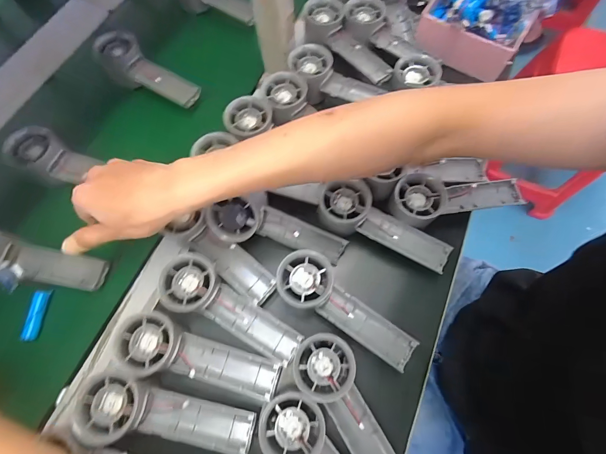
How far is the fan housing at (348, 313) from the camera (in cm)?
32.8
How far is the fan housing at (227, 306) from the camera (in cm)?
33.0
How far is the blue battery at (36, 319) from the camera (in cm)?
36.3
